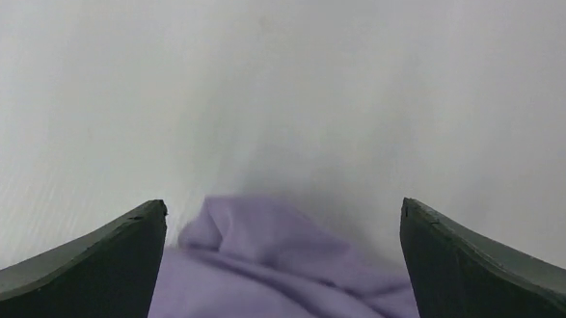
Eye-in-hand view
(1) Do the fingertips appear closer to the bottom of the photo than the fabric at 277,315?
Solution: no
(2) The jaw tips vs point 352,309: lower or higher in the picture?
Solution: higher
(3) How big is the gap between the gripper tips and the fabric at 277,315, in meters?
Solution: around 0.129 meters
